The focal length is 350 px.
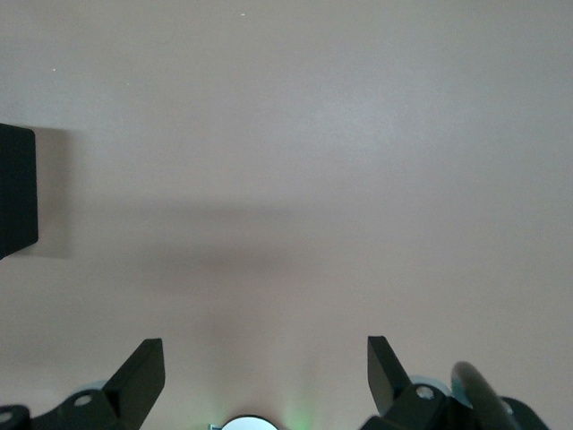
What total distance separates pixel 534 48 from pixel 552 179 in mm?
231

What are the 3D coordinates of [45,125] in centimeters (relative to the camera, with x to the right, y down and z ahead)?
(-46.6, -17.3, 65.6)

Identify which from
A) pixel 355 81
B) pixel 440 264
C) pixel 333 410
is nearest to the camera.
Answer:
pixel 355 81

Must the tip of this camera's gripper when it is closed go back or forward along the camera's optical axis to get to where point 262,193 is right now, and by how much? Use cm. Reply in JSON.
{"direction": "forward", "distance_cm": 49.3}

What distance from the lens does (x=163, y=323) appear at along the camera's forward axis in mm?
715

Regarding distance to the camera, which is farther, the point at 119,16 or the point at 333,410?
the point at 333,410

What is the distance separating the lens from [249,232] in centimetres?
67.2

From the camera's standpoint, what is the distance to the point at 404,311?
683mm

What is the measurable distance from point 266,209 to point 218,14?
1.167 feet

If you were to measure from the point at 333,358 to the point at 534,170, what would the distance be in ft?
1.721

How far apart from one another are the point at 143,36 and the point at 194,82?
4.80 inches

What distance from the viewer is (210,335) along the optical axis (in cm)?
71.4

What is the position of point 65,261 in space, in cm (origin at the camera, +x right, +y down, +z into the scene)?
(-45.6, 9.1, 70.2)

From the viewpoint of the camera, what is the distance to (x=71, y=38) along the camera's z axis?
62.6cm

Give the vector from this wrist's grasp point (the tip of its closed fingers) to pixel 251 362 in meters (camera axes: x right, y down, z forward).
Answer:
(-0.068, 0.245, 0.557)

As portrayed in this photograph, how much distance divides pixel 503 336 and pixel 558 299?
0.404ft

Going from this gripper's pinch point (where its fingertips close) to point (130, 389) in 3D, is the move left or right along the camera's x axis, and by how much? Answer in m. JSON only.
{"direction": "left", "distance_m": 0.044}

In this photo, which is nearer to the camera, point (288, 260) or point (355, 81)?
point (355, 81)

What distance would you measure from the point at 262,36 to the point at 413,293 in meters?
0.555

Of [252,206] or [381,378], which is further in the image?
[252,206]

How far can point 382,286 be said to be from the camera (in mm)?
677

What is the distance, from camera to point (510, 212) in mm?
640

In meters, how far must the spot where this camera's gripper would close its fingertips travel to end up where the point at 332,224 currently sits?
0.508

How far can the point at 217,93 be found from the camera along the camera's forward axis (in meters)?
0.630

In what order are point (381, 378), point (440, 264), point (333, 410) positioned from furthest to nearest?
point (333, 410) > point (440, 264) > point (381, 378)

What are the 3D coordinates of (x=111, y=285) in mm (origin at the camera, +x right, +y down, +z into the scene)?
(-364, 141, 706)

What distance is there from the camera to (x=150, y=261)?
693mm
